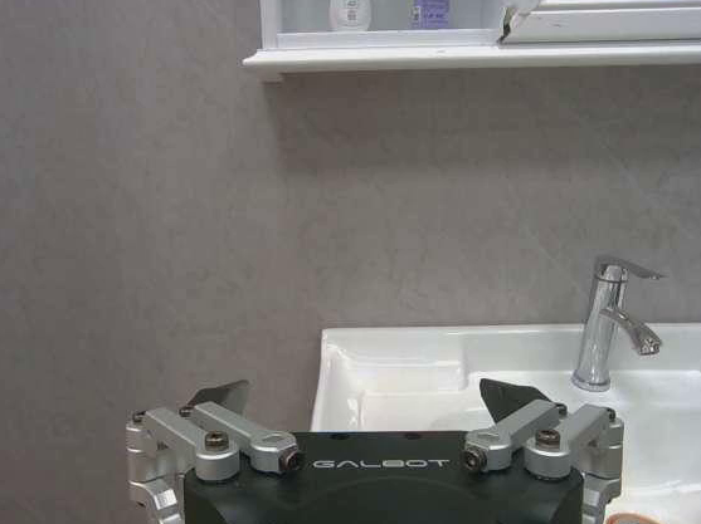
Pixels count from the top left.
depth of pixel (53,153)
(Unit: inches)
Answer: 28.1 in
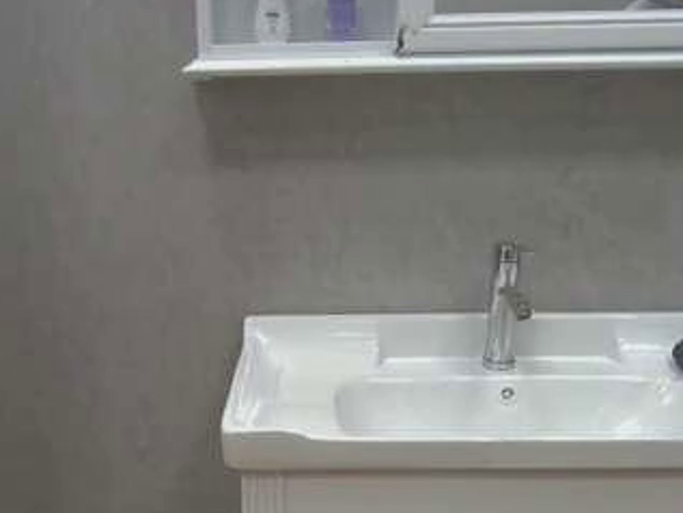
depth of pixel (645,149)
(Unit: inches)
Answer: 54.2 in
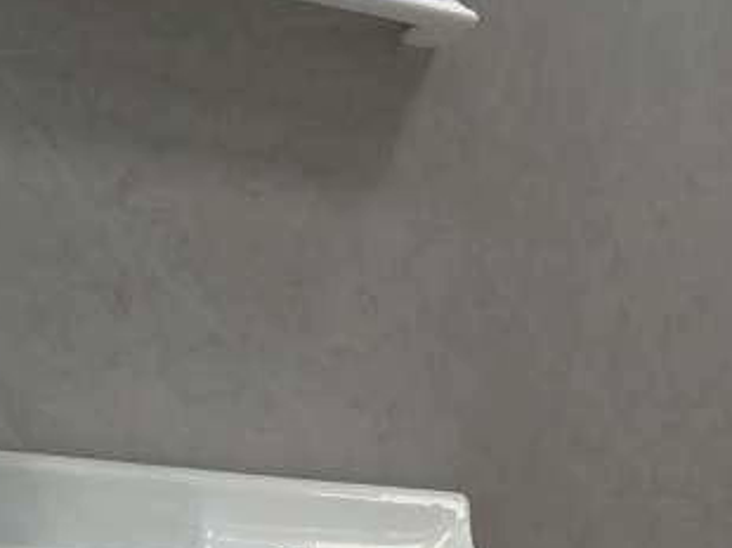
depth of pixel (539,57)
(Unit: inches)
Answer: 30.4 in
